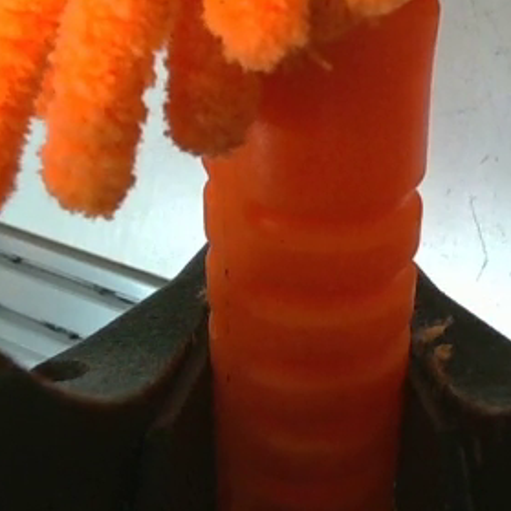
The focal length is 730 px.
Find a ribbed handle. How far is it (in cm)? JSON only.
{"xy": [314, 207], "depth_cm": 7.5}
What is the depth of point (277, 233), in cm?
7.6
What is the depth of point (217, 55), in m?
0.06
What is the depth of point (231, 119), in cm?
6.6
